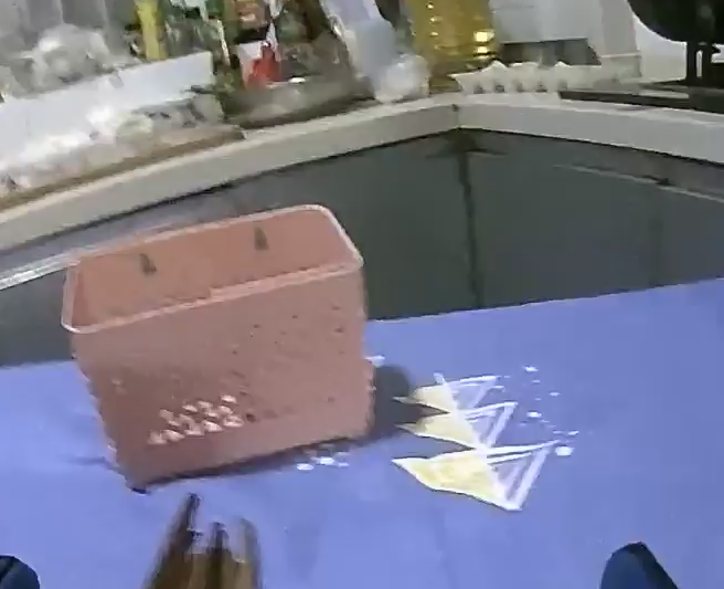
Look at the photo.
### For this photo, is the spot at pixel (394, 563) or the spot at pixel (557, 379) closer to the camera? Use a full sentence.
Of the spot at pixel (394, 563) and the spot at pixel (557, 379), the lower depth value goes to the spot at pixel (394, 563).

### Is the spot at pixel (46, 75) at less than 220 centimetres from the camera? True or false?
true

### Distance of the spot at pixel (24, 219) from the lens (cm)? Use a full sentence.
The distance between the lens and the spot at pixel (24, 219) is 76.3 centimetres.

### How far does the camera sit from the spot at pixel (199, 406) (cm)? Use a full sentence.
The spot at pixel (199, 406) is at a depth of 36.2 centimetres.

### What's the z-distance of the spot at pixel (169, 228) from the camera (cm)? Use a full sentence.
Seen from the camera, the spot at pixel (169, 228) lies at a depth of 85.4 centimetres.

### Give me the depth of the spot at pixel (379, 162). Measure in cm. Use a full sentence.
Relative to the camera, the spot at pixel (379, 162) sits at a depth of 98.7 centimetres.

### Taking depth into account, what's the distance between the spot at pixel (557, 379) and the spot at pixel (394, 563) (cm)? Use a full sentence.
The real-world distance between the spot at pixel (557, 379) and the spot at pixel (394, 563) is approximately 18.9 centimetres.

